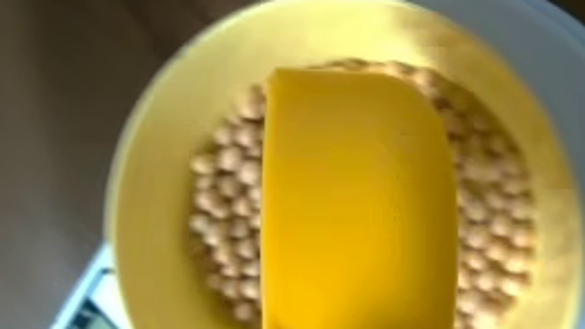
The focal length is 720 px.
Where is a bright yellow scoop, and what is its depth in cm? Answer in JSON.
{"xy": [361, 210], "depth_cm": 11.4}
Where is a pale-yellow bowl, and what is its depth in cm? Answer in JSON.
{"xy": [308, 30], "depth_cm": 18.1}
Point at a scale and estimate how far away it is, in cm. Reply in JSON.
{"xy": [559, 56], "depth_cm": 18.4}
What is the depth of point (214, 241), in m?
0.21
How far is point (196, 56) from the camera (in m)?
0.18
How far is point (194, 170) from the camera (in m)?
0.21
